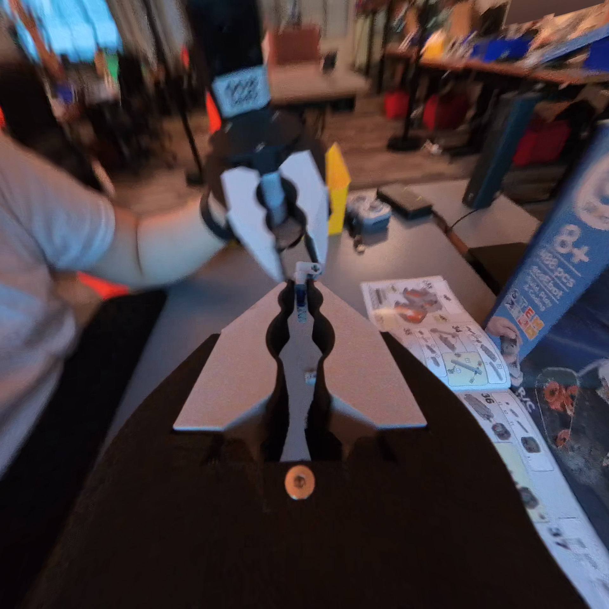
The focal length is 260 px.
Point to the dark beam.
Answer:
(301, 303)

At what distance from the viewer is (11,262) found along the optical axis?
26.1cm

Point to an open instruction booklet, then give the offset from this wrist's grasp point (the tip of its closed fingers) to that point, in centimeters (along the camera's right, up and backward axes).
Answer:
(445, 329), offset (17.4, -4.4, -16.0)

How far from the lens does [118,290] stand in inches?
31.15

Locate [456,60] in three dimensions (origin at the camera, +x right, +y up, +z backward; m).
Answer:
(1.379, 2.221, -2.322)

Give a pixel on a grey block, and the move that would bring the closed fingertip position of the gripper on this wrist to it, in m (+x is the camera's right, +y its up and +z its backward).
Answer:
[369, 211], offset (0.126, 0.166, -0.337)

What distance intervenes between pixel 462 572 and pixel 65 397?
15.53 inches

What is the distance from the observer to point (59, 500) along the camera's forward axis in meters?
0.228

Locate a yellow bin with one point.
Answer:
(336,197)

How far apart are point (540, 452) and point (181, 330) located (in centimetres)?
42.4

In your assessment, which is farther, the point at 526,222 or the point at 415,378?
the point at 526,222

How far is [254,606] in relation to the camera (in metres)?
0.037

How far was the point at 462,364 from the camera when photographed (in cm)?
27.5

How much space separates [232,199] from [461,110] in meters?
3.950

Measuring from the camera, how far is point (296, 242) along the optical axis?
27.0 cm

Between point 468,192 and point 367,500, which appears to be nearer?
point 367,500

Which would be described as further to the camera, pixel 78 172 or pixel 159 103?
pixel 159 103

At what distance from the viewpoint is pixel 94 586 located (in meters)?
0.039

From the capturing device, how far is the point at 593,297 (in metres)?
0.174

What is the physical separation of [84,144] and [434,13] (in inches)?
188.75

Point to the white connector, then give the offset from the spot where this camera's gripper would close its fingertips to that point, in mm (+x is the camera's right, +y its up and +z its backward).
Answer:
(308,268), offset (4, 8, 5)

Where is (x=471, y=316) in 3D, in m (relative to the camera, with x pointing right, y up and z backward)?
(0.223, -0.015, -0.341)
